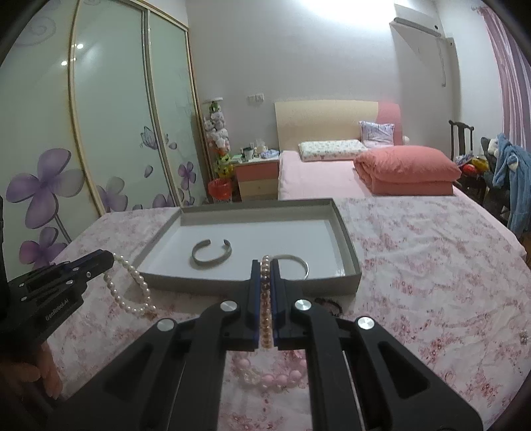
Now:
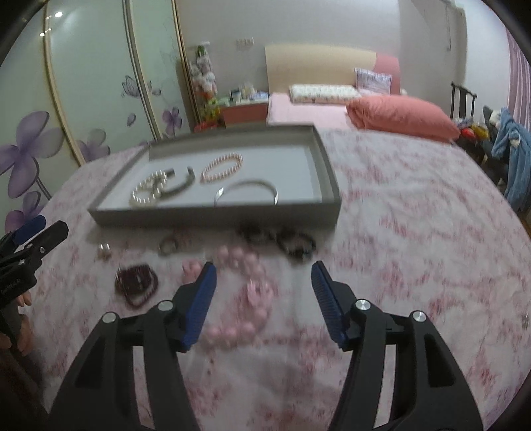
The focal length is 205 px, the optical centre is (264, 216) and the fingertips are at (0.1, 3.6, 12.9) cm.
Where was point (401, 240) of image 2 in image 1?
[408, 297]
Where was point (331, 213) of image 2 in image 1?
[353, 282]
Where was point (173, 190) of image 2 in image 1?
[213, 261]
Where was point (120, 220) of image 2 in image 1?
[162, 283]
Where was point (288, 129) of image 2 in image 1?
[309, 203]
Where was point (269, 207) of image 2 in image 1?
[303, 280]
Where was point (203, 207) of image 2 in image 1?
[246, 280]
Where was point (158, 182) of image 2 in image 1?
[196, 251]
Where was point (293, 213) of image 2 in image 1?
[322, 284]
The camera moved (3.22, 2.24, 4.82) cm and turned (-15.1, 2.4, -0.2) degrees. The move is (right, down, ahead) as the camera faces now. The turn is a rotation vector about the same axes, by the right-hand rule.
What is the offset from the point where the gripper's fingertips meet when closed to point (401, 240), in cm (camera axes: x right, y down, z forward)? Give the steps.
Match in image 1: (408, 297)
Lens distortion: too large to triangulate
Estimated depth: about 16.9 cm
Right of the camera: about 13.5 cm
Down from the camera: about 2.4 cm
From the fingertips = (right, down, depth) - fingertips = (13.5, 2.4, 16.9) - (0.1, 3.6, 12.9) = (13.4, -1.2, 4.0) cm
Between the fingers? no
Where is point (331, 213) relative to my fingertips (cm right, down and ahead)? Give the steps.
Match in image 1: (353, 282)
Lens distortion: too large to triangulate
Estimated depth: about 17.7 cm
Right of the camera: about 6.0 cm
Down from the camera: about -0.3 cm
From the fingertips = (right, down, depth) - fingertips = (6.0, -0.3, 17.7) - (0.1, 3.6, 12.9) = (5.9, -3.9, 4.8) cm
Between the fingers? no
